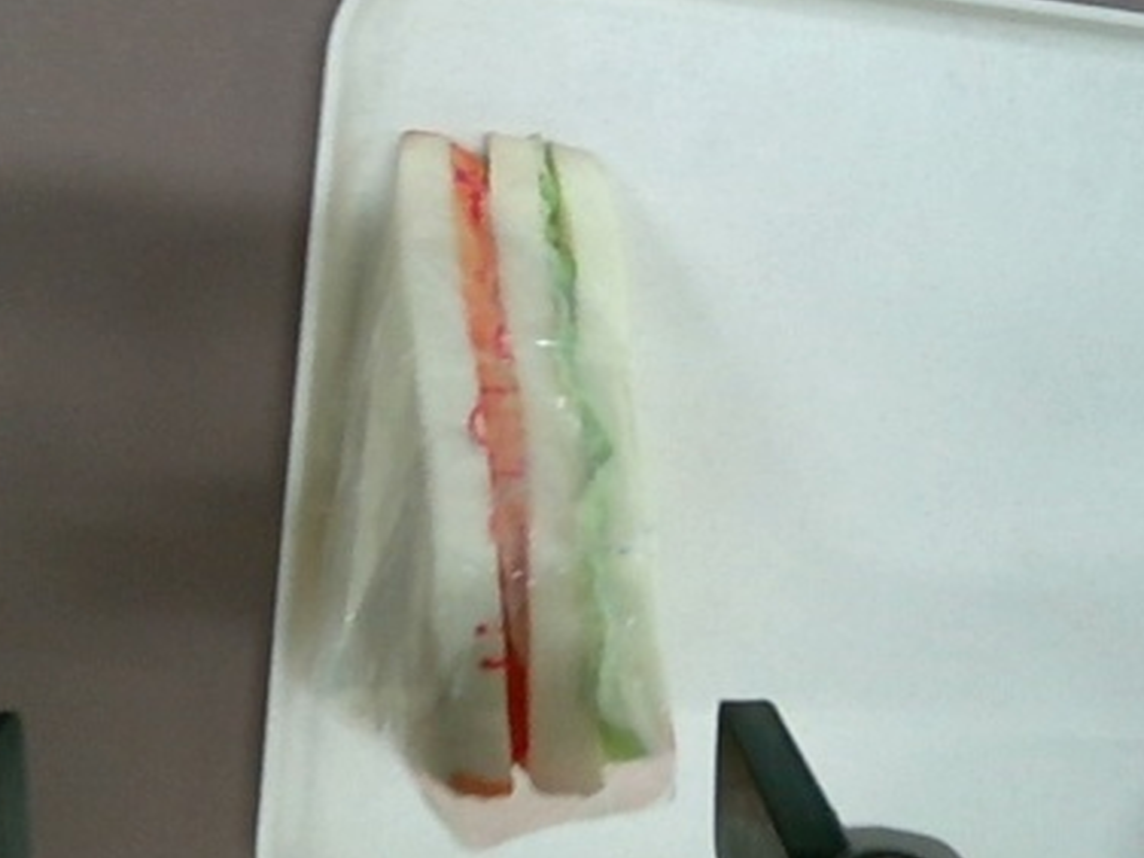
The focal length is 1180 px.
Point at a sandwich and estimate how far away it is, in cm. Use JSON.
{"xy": [555, 494], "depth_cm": 23.0}
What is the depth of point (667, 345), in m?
0.297
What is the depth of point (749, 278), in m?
0.295
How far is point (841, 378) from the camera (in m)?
0.300
